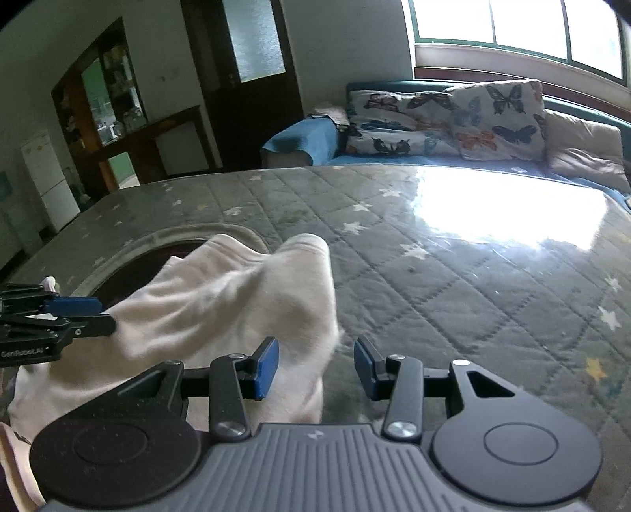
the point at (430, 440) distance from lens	5.2 cm
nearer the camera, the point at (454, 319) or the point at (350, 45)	The point at (454, 319)
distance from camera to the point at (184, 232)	37.1 cm
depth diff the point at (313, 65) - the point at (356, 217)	126.6 cm
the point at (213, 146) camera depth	225.8 cm
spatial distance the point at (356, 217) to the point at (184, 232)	23.3 cm
